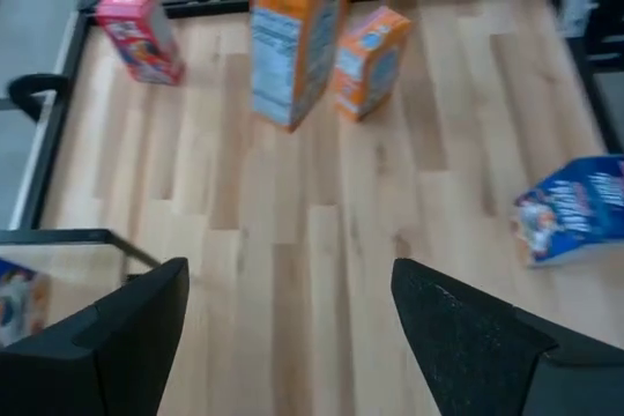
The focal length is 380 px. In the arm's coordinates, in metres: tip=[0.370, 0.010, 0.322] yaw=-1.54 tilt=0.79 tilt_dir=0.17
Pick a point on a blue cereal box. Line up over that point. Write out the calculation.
Blue cereal box: at (573, 209)
Spot straight below the gripper: (316, 355)
Error right in the picture ≈ 0.241 m
Error up in the picture ≈ 0.113 m
Picture right, in the arm's axes = (cos(yaw), sin(yaw)) = (cos(-1.54), sin(-1.54)) = (0.031, -1.000)
Picture up, in the arm's axes = (-sin(yaw), cos(yaw)) = (1.000, 0.031)
Move = error right × picture right + error up × picture up = 0.241 × (0.031, -1.000) + 0.113 × (1.000, 0.031) = (0.120, -0.237) m
Target = tip + move = (0.370, 0.010) + (0.120, -0.237) = (0.490, -0.227) m
Length of the move = √(0.120² + (-0.237)²) = 0.266 m
Lined up before moving (within 0.02 m)? 0.266 ≥ 0.02, so no
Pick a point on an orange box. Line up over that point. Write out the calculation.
Orange box: at (296, 24)
Spot straight below the gripper: (316, 355)
Error right in the picture ≈ 0.003 m
Error up in the picture ≈ 0.177 m
Picture right, in the arm's axes = (cos(yaw), sin(yaw)) = (cos(-1.54), sin(-1.54)) = (0.031, -1.000)
Picture up, in the arm's axes = (-sin(yaw), cos(yaw)) = (1.000, 0.031)
Move = error right × picture right + error up × picture up = 0.003 × (0.031, -1.000) + 0.177 × (1.000, 0.031) = (0.177, 0.002) m
Target = tip + move = (0.370, 0.010) + (0.177, 0.002) = (0.547, 0.012) m
Length of the move = √(0.177² + 0.002²) = 0.177 m
Lined up before moving (within 0.02 m)? 0.177 ≥ 0.02, so no
